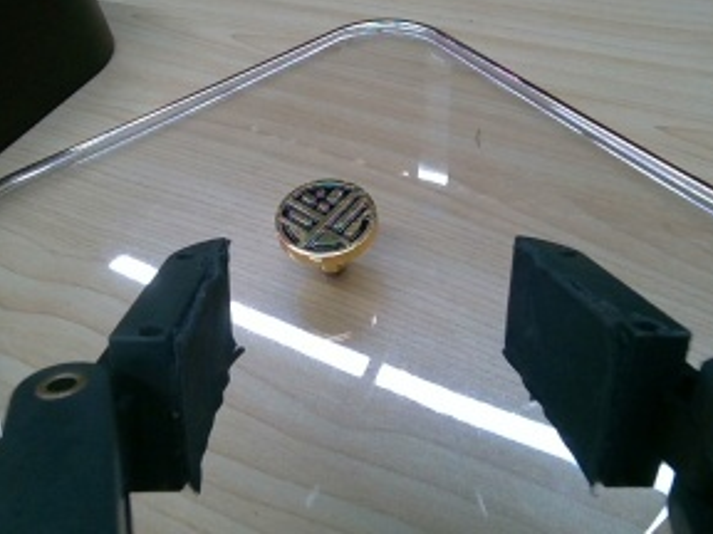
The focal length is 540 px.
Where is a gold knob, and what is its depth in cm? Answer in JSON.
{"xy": [328, 221], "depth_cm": 17.1}
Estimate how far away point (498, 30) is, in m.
0.281
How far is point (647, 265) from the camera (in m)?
0.182
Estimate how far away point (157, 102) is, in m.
0.271
